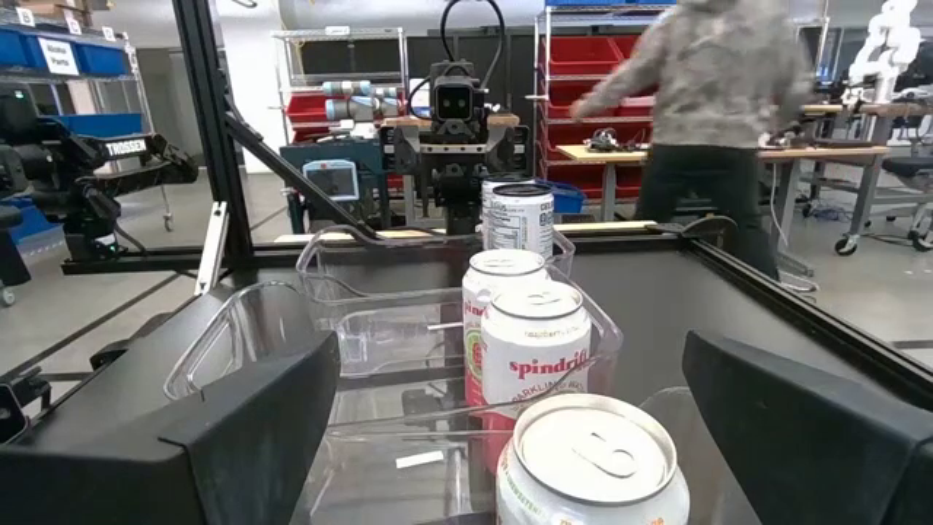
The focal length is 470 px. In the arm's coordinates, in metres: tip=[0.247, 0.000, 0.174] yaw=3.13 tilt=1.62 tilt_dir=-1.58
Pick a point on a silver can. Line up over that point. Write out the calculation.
Silver can: at (588, 471)
Going straight down, the gripper lands: below the image
Error right in the image ≈ 0.027 m
Error up in the image ≈ 0.029 m
Image right, in the arm's axes = (cos(yaw), sin(yaw)) = (cos(3.13), sin(3.13)) = (-1.000, 0.012)
Image up, in the arm's axes = (-sin(yaw), cos(yaw)) = (-0.012, -1.000)
Move = error right × image right + error up × image up = 0.027 × (-1.000, 0.012) + 0.029 × (-0.012, -1.000) = (-0.027, -0.029) m
New position = tip + move = (0.247, 0.000) + (-0.027, -0.029) = (0.220, -0.029) m
Distance to move = √((-0.027)² + (-0.029)²) = 0.040 m
Lined up to begin with (within 0.02 m)? 0.040 ≥ 0.02, so no
